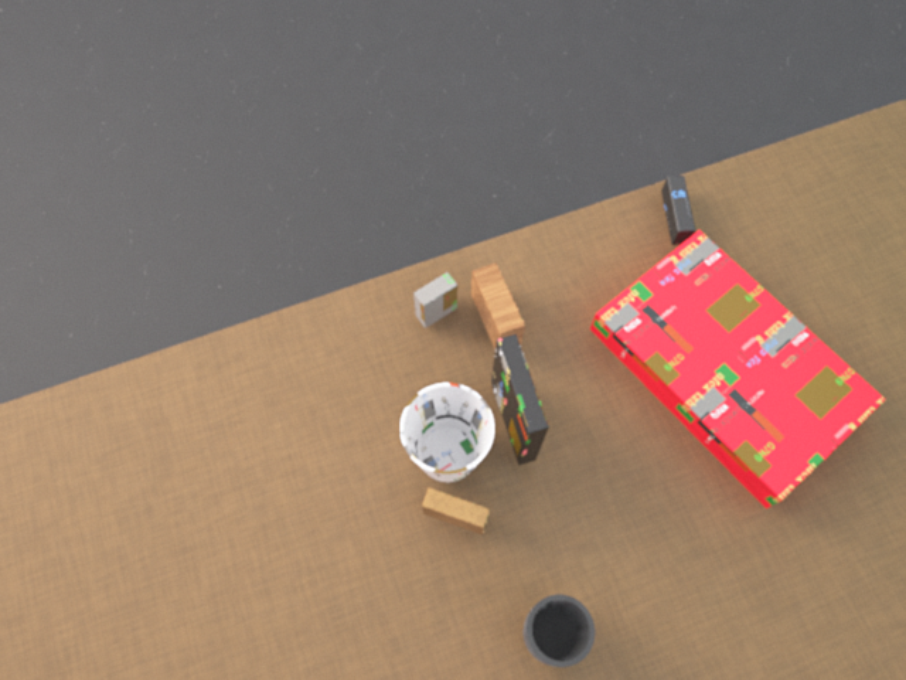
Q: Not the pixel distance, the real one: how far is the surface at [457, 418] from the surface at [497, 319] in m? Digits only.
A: 0.095
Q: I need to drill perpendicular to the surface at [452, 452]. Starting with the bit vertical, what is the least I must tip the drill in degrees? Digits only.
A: 0
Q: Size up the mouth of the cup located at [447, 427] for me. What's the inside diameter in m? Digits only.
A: 0.071
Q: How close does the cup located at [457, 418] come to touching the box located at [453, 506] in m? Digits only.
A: 0.010
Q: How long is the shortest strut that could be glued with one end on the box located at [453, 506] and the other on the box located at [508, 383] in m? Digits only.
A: 0.053
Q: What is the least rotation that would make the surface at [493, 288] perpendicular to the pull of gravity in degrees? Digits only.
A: 0
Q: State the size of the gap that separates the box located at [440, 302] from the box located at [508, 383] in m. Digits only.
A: 0.080
